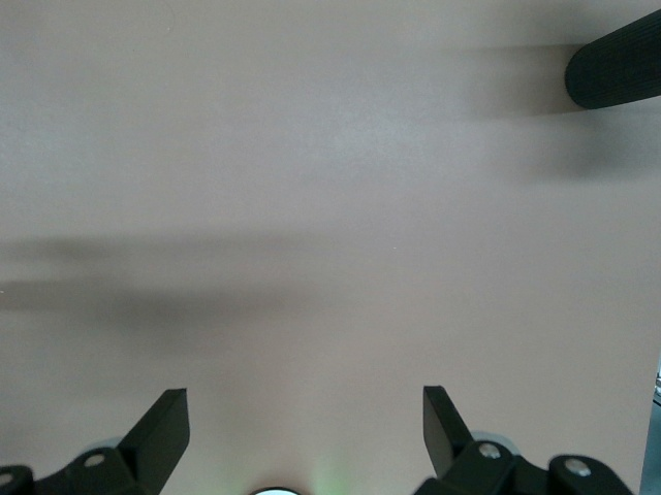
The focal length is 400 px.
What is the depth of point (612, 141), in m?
0.617
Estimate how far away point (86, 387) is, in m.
0.656
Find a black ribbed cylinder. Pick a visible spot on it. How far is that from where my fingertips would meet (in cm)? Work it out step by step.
Where the fingertips would meet: at (306, 394), depth ≈ 16.4 cm
Black ribbed cylinder: at (616, 69), depth ≈ 48.9 cm
Forward = object depth - fingertip depth = 48.9 - 16.4 = 32.5 cm
Right of the fingertips ≈ 36.0 cm
Down from the fingertips ≈ -28.2 cm
Total distance = √(forward² + right² + down²) = √(32.5² + 36.0² + (-28.2)²) = 56.1 cm
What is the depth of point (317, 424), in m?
0.688
